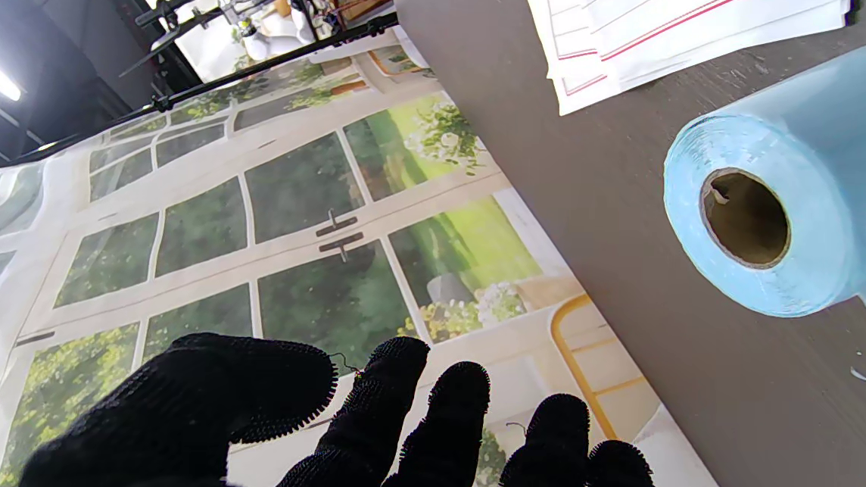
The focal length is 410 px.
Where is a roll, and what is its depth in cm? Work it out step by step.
Pixel: (773, 217)
Edges: (774, 85), (774, 316)
Size in pixels = 316 - 85 = 231 px
Actual size: about 8.8 cm
Depth = focal length * actual size / size in pixels = 410 * 8.8 / 231 = 15.6 cm
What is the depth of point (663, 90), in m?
0.260
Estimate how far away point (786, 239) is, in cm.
15.3
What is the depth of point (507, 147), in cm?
59.9
